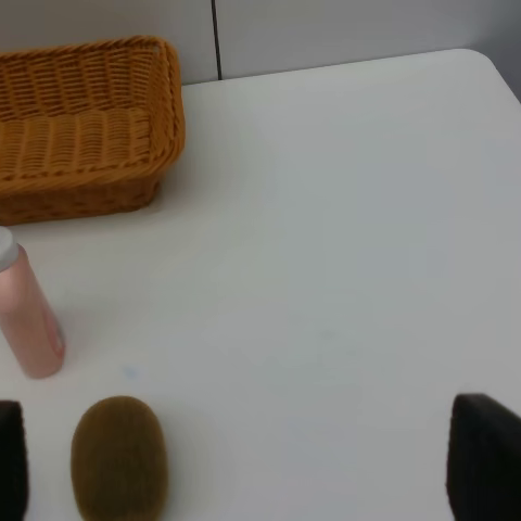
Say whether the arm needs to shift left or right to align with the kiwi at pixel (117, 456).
left
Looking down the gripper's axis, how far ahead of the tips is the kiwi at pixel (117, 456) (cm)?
around 19.9 centimeters
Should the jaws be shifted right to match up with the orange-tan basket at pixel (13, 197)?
no
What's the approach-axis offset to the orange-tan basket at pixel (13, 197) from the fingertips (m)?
around 0.377 meters
